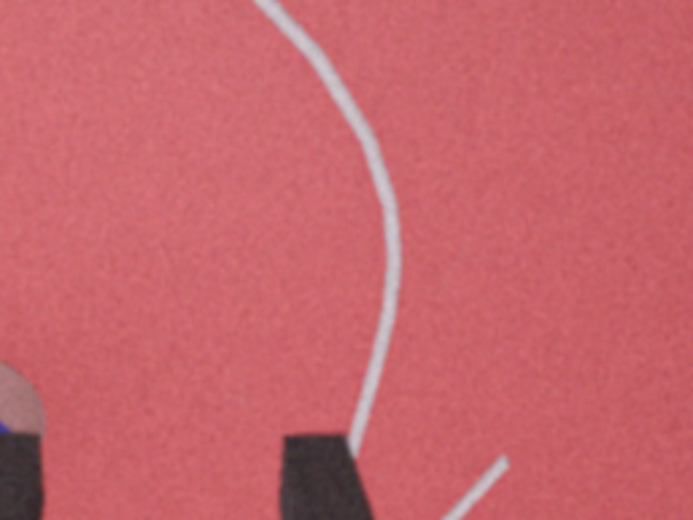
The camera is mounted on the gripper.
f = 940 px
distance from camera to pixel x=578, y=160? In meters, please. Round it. 0.28 meters.
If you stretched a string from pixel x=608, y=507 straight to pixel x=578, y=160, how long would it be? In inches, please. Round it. 5 inches.
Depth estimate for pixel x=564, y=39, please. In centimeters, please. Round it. 26 centimeters.
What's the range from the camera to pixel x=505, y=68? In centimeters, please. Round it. 26 centimeters.
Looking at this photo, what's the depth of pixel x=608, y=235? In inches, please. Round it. 12 inches.
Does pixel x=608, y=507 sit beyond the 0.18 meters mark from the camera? Yep.
